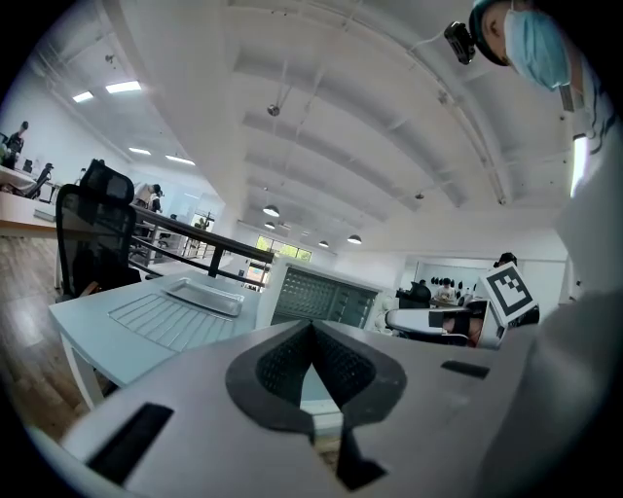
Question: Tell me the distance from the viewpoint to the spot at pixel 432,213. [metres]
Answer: 3.635 metres.

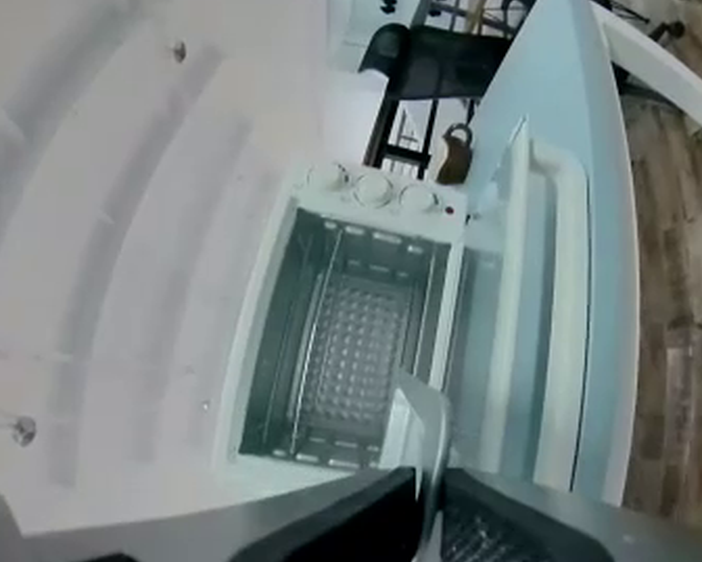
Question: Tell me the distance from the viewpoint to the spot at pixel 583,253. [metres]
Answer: 0.163 metres.

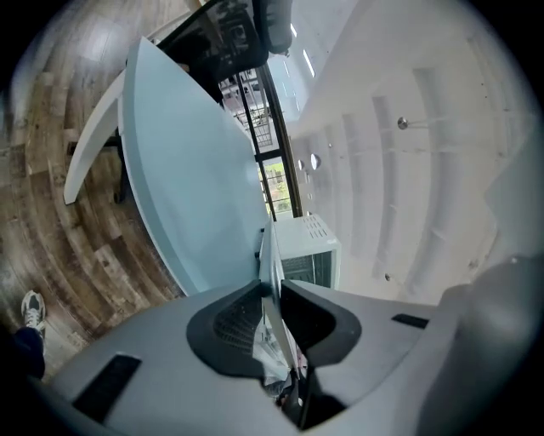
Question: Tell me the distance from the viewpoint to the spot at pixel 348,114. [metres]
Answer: 2.916 metres.

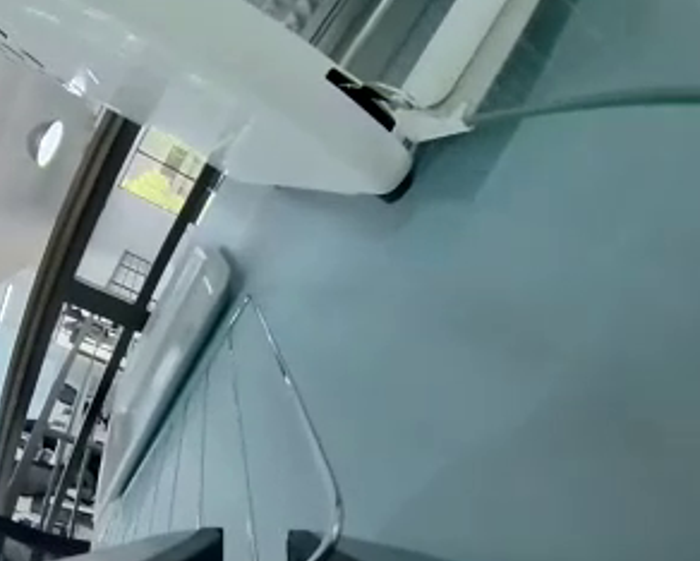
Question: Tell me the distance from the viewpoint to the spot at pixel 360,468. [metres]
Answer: 0.110 metres.

